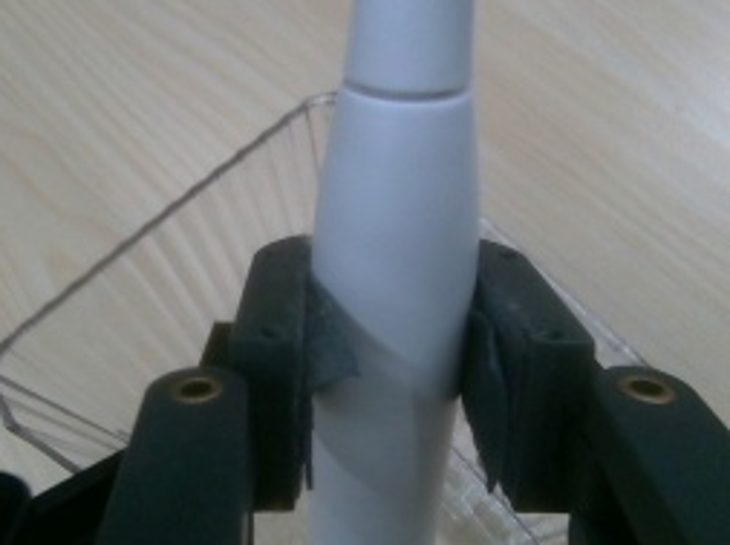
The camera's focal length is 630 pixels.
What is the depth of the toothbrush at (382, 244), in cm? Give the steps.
Real size ≈ 2.3 cm
Edges: (316, 244), (477, 246)
Size in the image = sqrt((477 - 316)^2 + (246 - 244)^2) = 161 px
Distance = focal length * real size / size in the image = 630 * 2.3 / 161 = 9.0 cm
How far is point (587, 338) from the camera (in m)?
0.07
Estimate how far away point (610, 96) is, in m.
0.27
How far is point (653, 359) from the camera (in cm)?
21.6
